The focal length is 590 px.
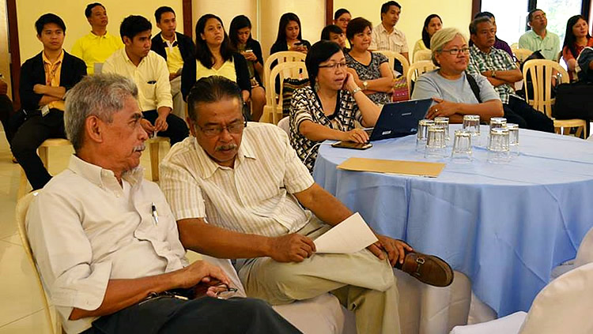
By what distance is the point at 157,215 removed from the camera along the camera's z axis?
178cm

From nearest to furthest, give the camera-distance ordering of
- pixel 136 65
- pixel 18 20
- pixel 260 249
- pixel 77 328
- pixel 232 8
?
pixel 77 328 → pixel 260 249 → pixel 136 65 → pixel 18 20 → pixel 232 8

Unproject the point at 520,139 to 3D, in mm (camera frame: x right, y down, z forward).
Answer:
(1057, -130, 2781)

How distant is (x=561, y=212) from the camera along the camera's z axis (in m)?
2.04

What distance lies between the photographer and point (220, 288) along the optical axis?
1648 mm

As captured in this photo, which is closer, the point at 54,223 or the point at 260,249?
the point at 54,223

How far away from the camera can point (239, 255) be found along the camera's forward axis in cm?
189

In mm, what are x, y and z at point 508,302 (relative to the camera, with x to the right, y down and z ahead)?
(750, 478, 2084)

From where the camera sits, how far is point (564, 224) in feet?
6.79

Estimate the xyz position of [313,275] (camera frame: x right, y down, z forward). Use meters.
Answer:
(0.05, 0.34, 1.84)

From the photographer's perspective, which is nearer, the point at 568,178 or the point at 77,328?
the point at 77,328

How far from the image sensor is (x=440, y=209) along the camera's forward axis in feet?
6.73

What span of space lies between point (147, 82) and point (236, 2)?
3504mm

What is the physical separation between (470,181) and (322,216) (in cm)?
54

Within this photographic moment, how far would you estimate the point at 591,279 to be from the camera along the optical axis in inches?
39.1

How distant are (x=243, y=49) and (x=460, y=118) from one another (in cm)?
322

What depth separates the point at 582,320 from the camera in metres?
1.02

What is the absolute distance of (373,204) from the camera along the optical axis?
2.20 m

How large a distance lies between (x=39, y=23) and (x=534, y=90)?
14.0 feet

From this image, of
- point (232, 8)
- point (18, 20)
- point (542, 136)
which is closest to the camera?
point (542, 136)

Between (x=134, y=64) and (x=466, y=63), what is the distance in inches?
100.0

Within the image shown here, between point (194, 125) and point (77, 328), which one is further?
point (194, 125)

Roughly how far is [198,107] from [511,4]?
9.20 meters
